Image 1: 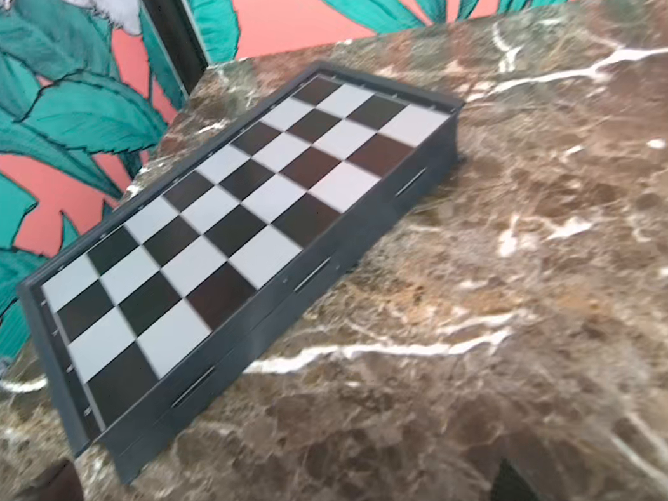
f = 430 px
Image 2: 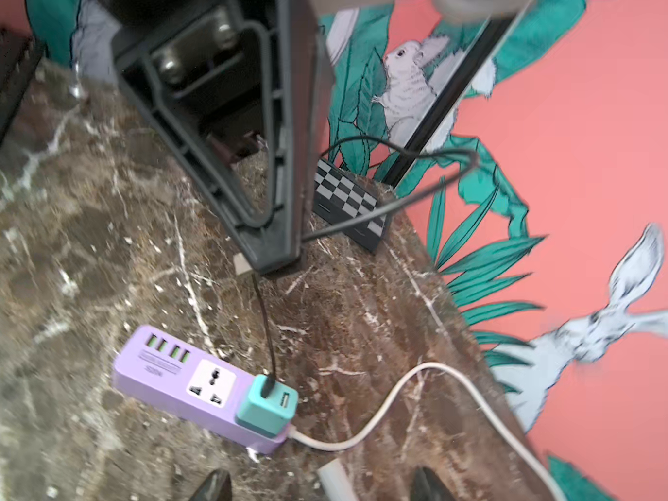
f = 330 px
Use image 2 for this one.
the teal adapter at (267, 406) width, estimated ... 40mm
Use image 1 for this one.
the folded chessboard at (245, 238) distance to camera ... 223mm
